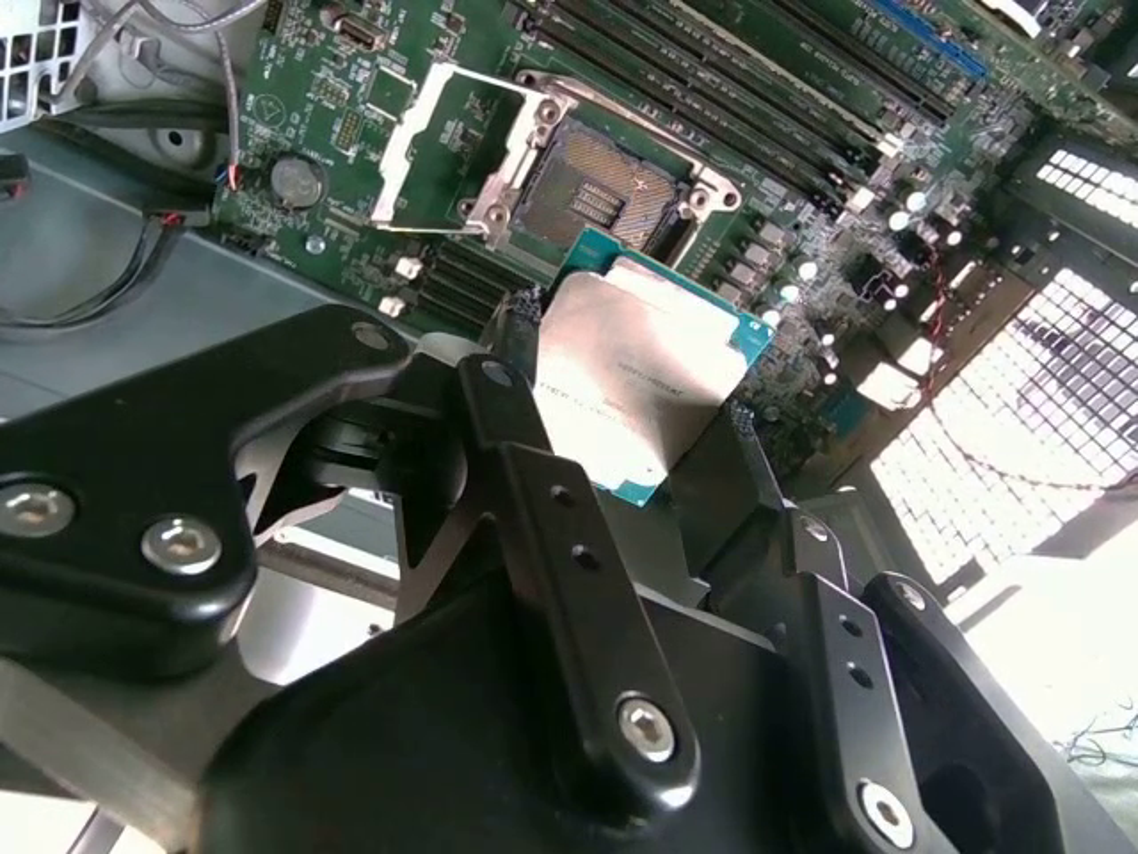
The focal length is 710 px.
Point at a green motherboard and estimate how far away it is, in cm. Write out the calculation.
Position in the image: (785, 150)
Edges: (217, 215), (971, 215)
Size in the image = 971 - 217 = 754 px
Actual size: about 32.1 cm
Distance from the camera = focal length * actual size / size in the image = 710 * 32.1 / 754 = 30.2 cm
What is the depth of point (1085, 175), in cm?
25.3
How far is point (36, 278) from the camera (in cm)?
23.3
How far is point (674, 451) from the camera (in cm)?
15.7
